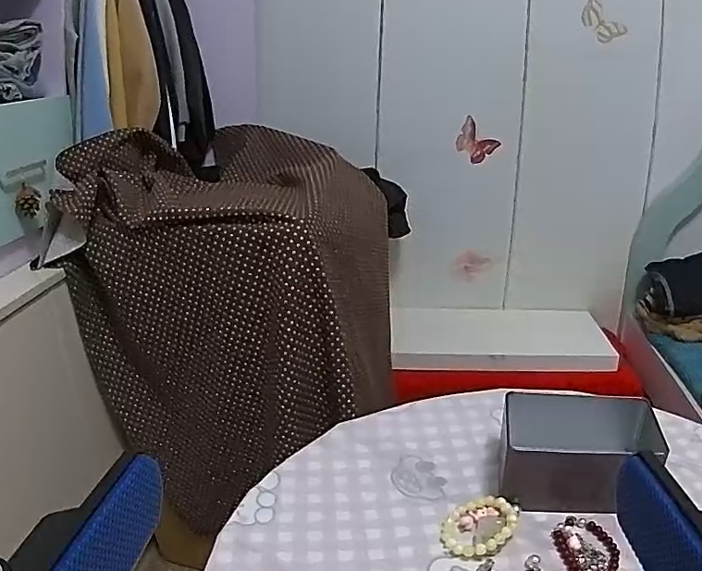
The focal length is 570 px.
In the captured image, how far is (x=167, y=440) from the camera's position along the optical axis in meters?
1.050

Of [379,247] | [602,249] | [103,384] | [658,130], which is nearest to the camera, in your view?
[103,384]

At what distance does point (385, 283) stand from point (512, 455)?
2.779ft

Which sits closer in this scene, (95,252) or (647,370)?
(95,252)

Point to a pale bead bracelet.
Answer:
[479, 527]

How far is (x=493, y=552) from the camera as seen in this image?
404 millimetres

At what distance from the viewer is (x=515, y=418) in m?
0.520

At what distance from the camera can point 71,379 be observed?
3.019ft

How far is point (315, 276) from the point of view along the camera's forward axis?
34.26 inches

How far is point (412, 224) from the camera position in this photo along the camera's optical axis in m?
1.609

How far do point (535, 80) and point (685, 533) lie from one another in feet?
5.063

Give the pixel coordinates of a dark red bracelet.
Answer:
(588, 552)

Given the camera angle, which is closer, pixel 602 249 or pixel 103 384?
pixel 103 384

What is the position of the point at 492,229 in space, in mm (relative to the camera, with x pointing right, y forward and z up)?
(403, 1585, 160)

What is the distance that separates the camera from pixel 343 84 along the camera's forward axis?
1491 millimetres

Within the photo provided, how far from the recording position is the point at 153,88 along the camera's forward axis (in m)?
1.146

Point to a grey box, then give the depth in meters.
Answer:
(574, 465), 0.425 meters

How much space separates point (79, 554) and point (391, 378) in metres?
1.289

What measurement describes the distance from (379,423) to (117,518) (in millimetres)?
514

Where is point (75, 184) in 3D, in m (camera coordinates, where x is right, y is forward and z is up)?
(-0.503, 0.937, 0.183)
